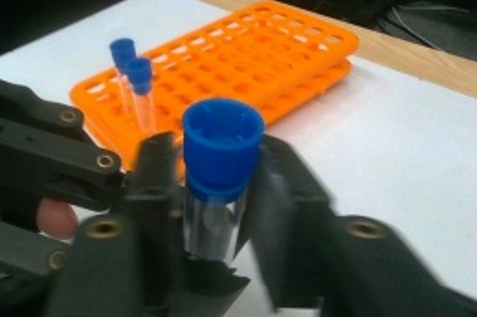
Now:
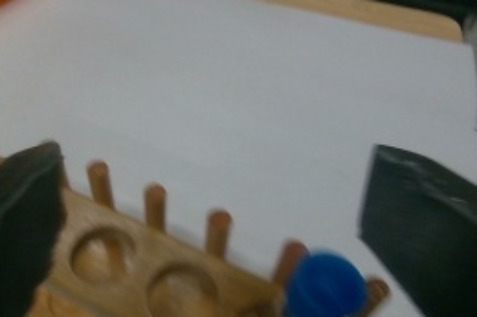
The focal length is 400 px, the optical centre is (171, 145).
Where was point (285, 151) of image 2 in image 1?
out of view
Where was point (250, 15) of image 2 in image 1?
out of view
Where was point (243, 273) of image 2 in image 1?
out of view
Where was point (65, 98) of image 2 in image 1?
hidden
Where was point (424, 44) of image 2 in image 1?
out of view
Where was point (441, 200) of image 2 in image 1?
on the gripper
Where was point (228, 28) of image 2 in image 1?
out of view
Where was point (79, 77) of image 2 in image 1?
hidden
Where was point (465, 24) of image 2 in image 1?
out of view
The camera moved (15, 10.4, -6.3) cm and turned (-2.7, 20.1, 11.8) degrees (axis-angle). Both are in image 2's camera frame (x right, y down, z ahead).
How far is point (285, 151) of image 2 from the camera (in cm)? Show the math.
Same point in image 1: out of view, so can't triangulate
Depth ≈ 28.6 cm
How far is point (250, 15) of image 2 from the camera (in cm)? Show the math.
Same point in image 1: out of view, so can't triangulate
Depth ≈ 41.5 cm
